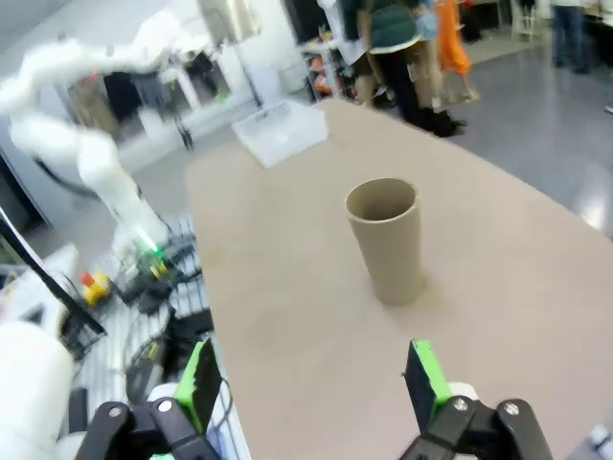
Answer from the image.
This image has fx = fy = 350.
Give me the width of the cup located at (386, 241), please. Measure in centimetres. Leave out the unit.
7.3
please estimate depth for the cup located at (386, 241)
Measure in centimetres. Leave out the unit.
37.3
